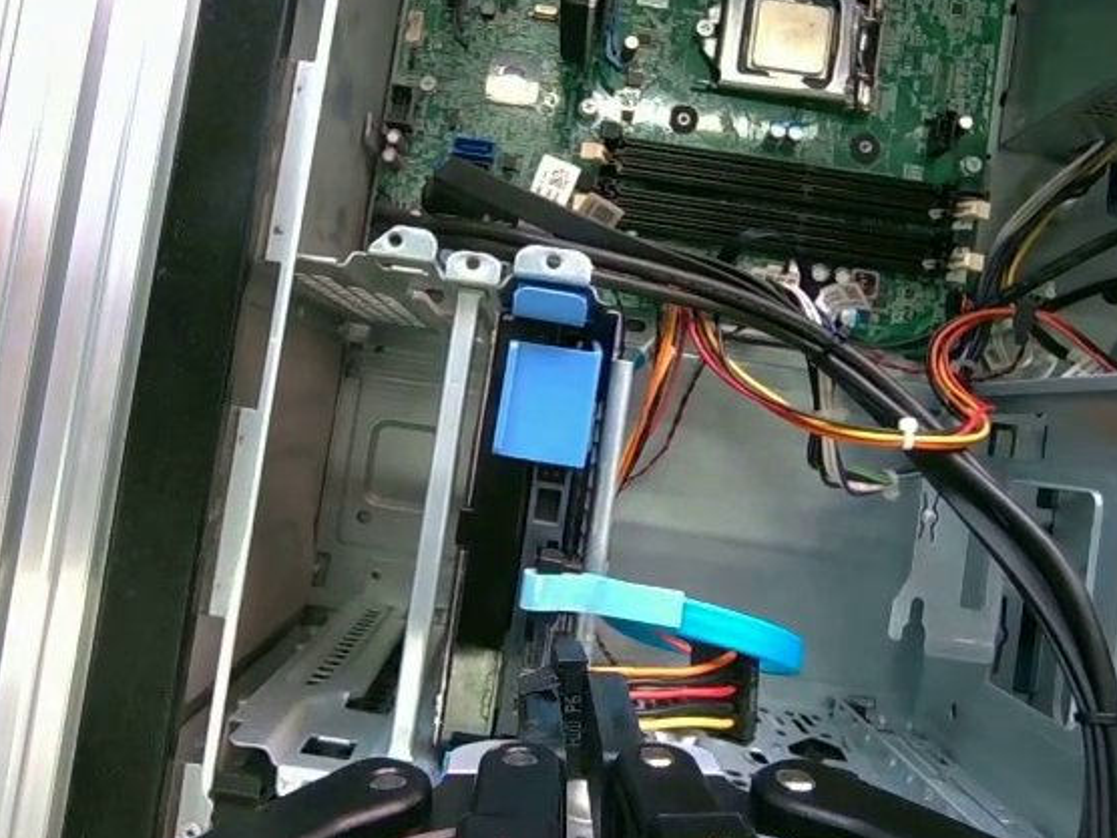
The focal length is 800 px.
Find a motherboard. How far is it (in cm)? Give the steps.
Pixel: (752, 81)
Opposite edges: (395, 57), (996, 126)
Apparent span = sqrt((996 - 395)^2 + (126 - 57)^2) = 605 px
Physical span ≈ 24.9 cm
Depth = focal length * physical span / apparent span = 800 * 24.9 / 605 = 32.9 cm
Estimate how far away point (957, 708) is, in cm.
29.1
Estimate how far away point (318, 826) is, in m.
0.094
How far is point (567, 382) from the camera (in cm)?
17.8
